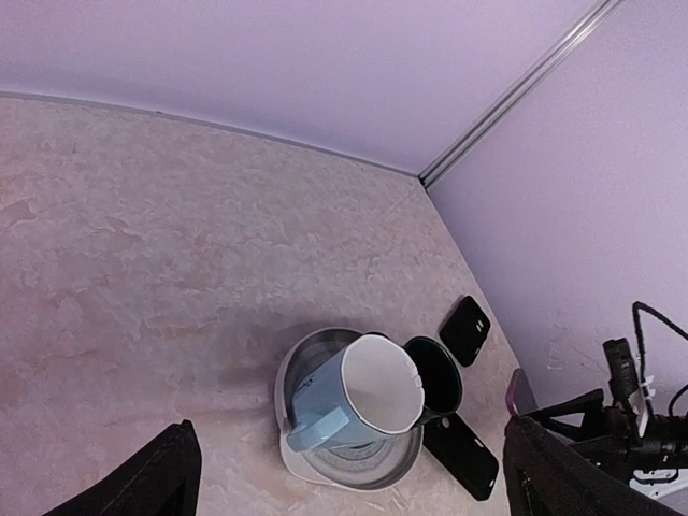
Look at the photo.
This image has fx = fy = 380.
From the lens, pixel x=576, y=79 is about 651 mm away.
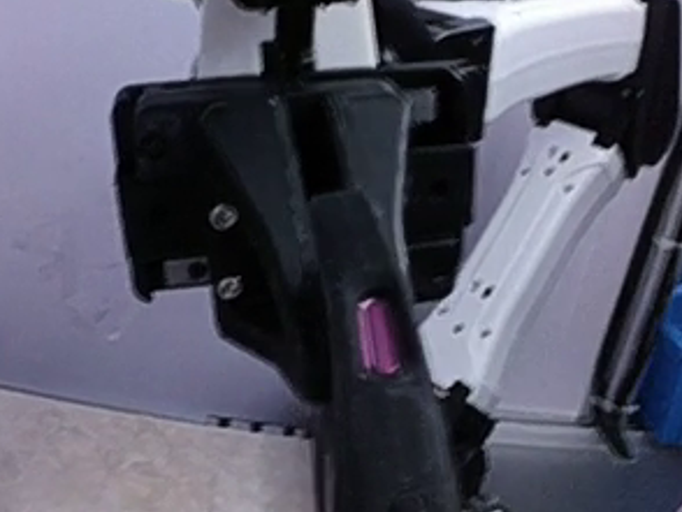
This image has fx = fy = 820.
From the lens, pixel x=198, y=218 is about 219 mm away.
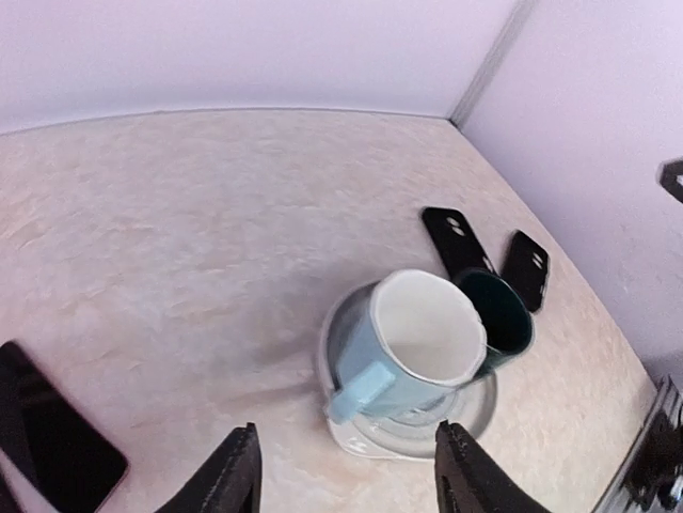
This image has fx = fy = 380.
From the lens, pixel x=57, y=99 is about 384 mm away.
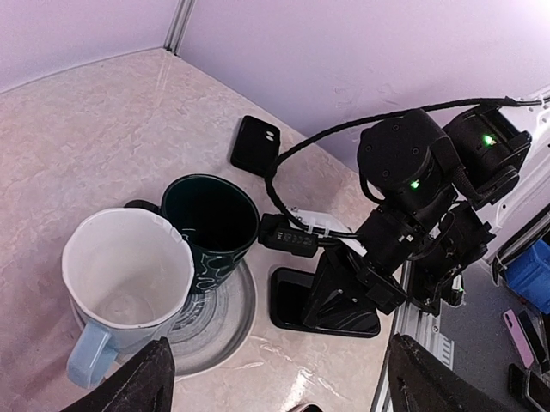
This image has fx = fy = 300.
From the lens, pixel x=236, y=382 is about 253 mm away.
